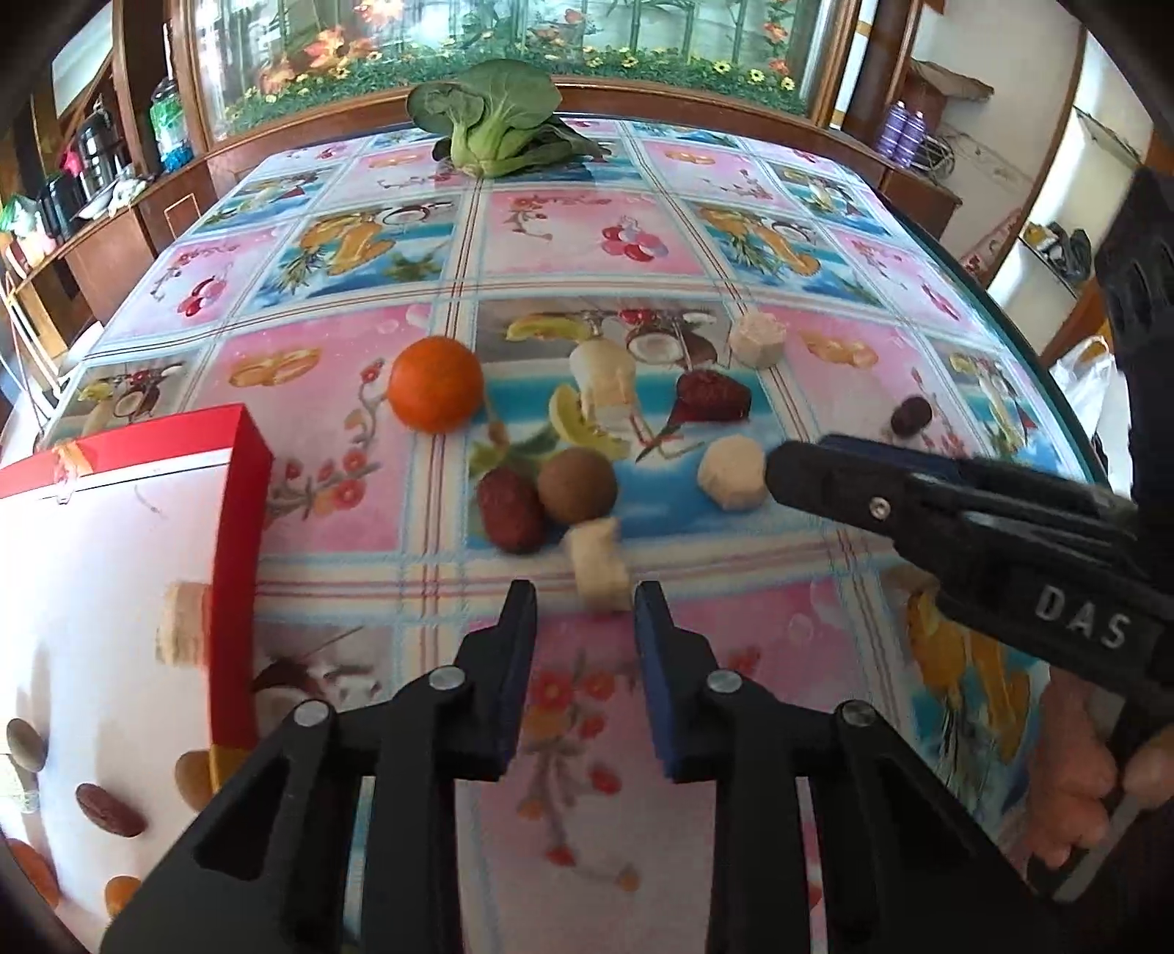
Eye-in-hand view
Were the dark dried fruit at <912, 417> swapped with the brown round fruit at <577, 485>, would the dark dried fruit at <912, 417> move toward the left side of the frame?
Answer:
yes
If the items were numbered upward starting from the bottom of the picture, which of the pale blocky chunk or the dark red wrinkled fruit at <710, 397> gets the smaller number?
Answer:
the pale blocky chunk
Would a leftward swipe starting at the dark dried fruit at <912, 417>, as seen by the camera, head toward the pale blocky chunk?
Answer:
yes
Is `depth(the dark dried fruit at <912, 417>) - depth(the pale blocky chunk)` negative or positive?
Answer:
positive
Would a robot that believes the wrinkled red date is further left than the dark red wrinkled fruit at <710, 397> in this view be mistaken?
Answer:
no
